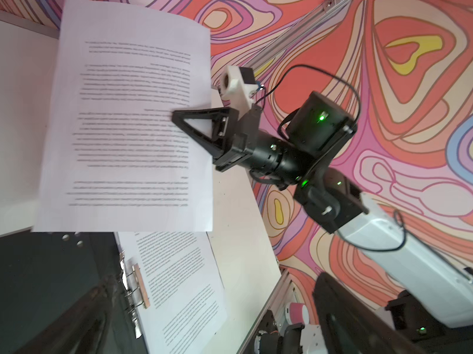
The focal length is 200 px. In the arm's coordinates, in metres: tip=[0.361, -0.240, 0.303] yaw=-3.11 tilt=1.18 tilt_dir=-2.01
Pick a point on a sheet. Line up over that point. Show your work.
Sheet: at (126, 177)
Spot straight below the gripper: (50, 292)
Offset right in the picture: about 0.008 m
Offset up in the picture: about 0.112 m
Picture right, in the arm's axes = (cos(yaw), sin(yaw)) = (cos(-3.11), sin(-3.11)) = (-1.000, -0.032)
Picture up, in the arm's axes = (-sin(yaw), cos(yaw)) = (0.032, -1.000)
Move = offset right * picture right + offset up * picture up = 0.008 * (-1.000, -0.032) + 0.112 * (0.032, -1.000) = (-0.004, -0.112) m
Target = tip + move = (0.361, -0.240) + (-0.004, -0.112) = (0.357, -0.352) m
Distance to move = sqrt((-0.004)^2 + (-0.112)^2) = 0.112 m
Lined up before moving (within 0.02 m)? 0.112 >= 0.02, so no
